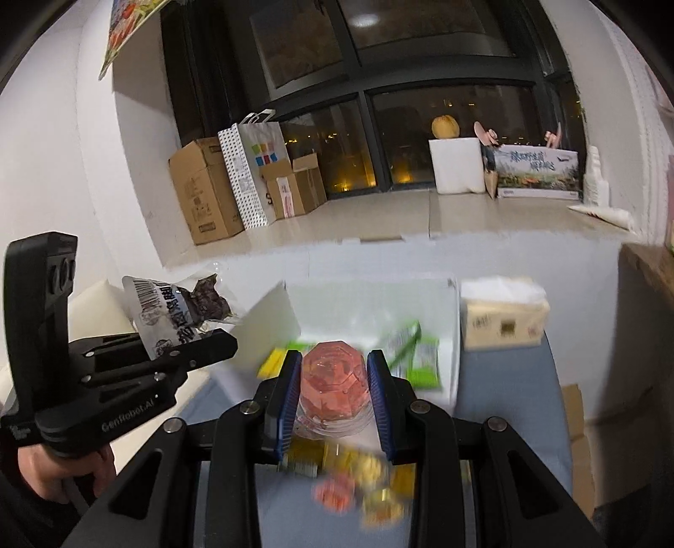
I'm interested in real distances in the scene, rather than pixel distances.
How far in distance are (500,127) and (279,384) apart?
1080 millimetres

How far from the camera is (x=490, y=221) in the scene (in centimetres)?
45.6

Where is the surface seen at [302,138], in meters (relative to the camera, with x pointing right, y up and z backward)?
(-0.128, 0.658, -0.970)

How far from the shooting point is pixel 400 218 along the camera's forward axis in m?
0.589

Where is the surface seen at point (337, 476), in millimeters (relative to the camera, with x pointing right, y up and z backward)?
(5, -193, -221)

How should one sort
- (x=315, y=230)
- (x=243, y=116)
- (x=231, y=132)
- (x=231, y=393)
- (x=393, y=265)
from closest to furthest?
(x=231, y=393), (x=393, y=265), (x=315, y=230), (x=231, y=132), (x=243, y=116)

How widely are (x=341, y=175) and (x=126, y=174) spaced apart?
2.864ft

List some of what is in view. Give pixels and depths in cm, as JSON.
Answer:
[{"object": "pink jelly cup", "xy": [333, 379], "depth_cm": 11.3}, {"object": "tissue pack", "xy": [503, 316], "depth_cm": 30.4}]

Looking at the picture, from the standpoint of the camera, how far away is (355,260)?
53.8cm

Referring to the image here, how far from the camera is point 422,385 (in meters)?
0.264

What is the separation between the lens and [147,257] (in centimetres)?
84.2

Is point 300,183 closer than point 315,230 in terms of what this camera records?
No

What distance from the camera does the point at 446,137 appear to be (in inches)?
25.80

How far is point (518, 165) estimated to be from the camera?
528mm

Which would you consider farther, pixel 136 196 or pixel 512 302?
pixel 136 196

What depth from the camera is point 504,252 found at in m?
0.411

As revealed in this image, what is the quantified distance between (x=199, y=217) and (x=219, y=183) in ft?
0.545

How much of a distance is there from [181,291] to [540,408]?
404mm
